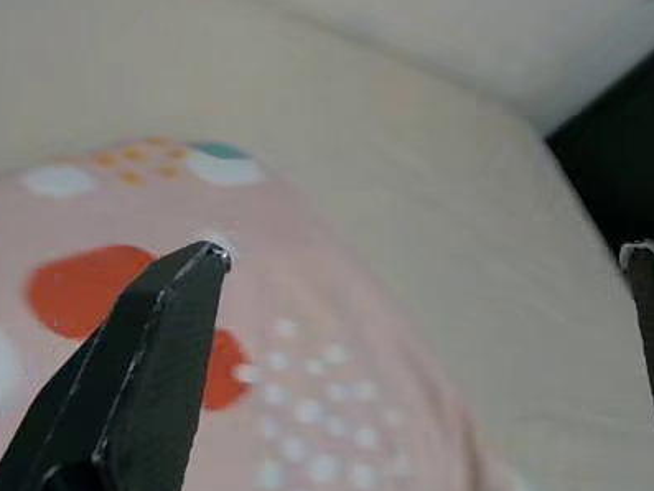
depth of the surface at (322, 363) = 0.38 meters
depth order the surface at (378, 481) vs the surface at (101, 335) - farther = The surface at (378, 481)
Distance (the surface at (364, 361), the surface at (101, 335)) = 0.33 meters
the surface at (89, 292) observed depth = 0.32 meters
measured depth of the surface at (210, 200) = 0.41 meters
